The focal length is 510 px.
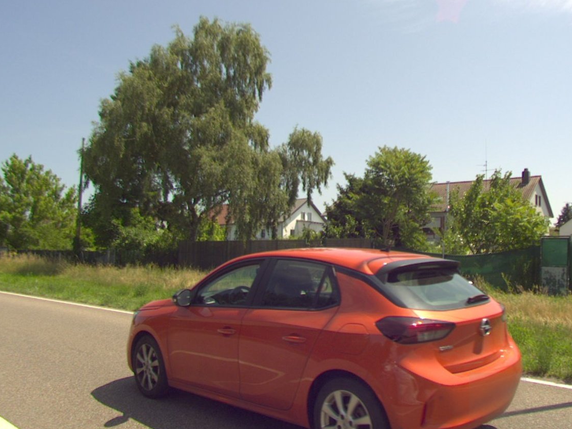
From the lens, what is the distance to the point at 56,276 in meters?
26.8

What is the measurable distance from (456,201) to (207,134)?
514 inches

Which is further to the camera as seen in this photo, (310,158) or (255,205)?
(310,158)

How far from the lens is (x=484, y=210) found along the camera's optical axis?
787 inches

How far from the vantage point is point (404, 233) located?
22318 mm

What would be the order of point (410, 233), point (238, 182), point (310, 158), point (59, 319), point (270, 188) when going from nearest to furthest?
point (59, 319) < point (410, 233) < point (238, 182) < point (270, 188) < point (310, 158)

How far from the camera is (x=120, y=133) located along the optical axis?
28.0 metres

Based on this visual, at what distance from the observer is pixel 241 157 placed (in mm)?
26455

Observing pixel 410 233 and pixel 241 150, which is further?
pixel 241 150

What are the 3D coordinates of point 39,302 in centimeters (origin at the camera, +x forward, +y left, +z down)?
(1546, 704, 248)

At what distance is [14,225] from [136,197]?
18.2m

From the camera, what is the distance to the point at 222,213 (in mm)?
29182

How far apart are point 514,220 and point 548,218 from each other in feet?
3.78

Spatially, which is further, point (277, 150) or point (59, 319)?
point (277, 150)

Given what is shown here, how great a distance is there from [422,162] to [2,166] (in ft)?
163

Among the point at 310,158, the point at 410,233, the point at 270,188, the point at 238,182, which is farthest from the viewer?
the point at 310,158

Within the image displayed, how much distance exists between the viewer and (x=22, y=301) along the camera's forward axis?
15.7 metres

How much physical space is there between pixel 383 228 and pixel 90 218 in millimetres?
29186

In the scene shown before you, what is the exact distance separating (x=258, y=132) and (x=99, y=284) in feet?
46.3

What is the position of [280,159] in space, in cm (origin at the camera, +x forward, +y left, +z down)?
(3219, 24, -330)

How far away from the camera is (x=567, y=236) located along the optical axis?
15614mm

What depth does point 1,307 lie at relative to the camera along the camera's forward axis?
14.4 meters

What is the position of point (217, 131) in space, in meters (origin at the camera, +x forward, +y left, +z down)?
(27.32, 3.51, -4.20)
